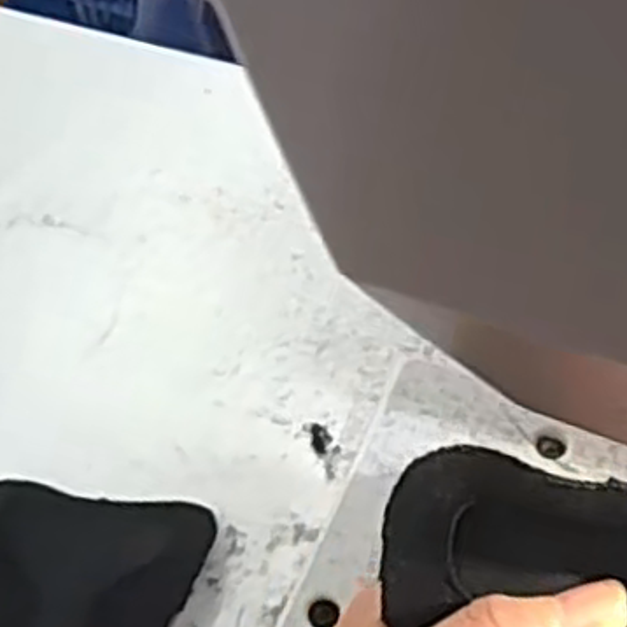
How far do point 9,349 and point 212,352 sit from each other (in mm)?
97

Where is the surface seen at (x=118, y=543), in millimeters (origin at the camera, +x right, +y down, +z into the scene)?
(-79, 93, 462)

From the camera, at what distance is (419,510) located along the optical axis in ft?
0.875

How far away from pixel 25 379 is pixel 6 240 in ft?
0.342

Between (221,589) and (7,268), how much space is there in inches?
8.75

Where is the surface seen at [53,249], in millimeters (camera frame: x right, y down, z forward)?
(-136, -33, 597)

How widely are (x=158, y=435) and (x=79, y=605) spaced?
3.54 inches

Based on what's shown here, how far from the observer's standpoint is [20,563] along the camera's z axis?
46.4 centimetres

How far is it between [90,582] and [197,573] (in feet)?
0.139

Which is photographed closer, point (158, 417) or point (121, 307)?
point (158, 417)

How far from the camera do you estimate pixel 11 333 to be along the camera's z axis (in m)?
0.555

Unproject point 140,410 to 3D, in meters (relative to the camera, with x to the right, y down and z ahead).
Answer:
(-0.079, 0.044, 0.520)

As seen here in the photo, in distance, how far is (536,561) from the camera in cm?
25.6

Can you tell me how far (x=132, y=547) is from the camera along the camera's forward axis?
46.0 cm

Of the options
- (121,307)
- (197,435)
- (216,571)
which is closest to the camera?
(216,571)

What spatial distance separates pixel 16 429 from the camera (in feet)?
1.677

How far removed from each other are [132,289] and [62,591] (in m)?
0.177

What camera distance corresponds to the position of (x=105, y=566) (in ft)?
1.496

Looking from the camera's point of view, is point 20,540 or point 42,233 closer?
point 20,540

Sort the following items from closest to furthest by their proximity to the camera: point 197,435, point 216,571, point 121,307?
point 216,571, point 197,435, point 121,307

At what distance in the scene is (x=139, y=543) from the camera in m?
0.460

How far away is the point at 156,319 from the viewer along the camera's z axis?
1.855ft
